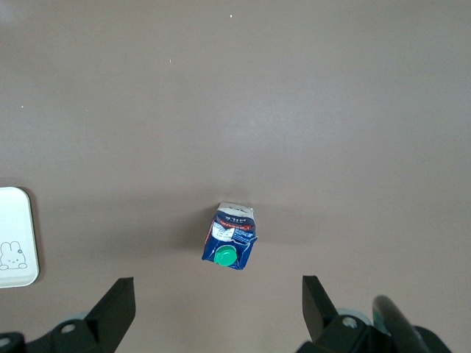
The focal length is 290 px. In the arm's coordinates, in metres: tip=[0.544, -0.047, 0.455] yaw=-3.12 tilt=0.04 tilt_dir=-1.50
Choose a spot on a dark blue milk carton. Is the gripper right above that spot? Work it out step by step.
Dark blue milk carton: at (231, 238)
Spot straight below the gripper: (230, 188)
Gap right in the image ≈ 0.004 m
Gap up in the image ≈ -0.052 m
Image right, in the arm's axes = (cos(yaw), sin(yaw)) = (cos(-3.12), sin(-3.12)) = (-1.000, -0.022)
Image up, in the arm's axes = (-sin(yaw), cos(yaw)) = (0.022, -1.000)
Move = gap right × image right + gap up × image up = 0.004 × (-1.000, -0.022) + (-0.052) × (0.022, -1.000) = (-0.005, 0.052) m
Goal = tip + move = (0.544, -0.047) + (-0.005, 0.052) = (0.539, 0.005) m
Length of the move = √((-0.005)² + 0.052²) = 0.052 m
Lined up (within 0.02 m)? 0.052 ≥ 0.02, so no
